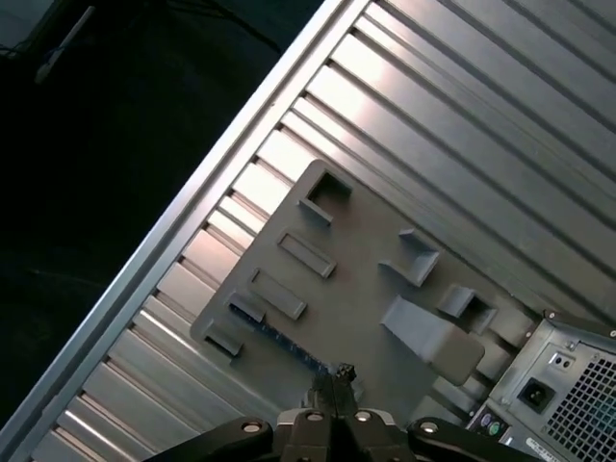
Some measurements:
Looking through the camera, the fixture located at (x=376, y=261) is about thirty-six centimetres away.
The depth of the point at (x=597, y=185) is thirty-seven centimetres.
distance from the fixture located at (x=376, y=261) to the point at (x=26, y=363) is roughly one hundred twenty-five centimetres
Measured in 3D, the distance from the point at (x=376, y=389) to the point at (x=597, y=185) is thirty centimetres.
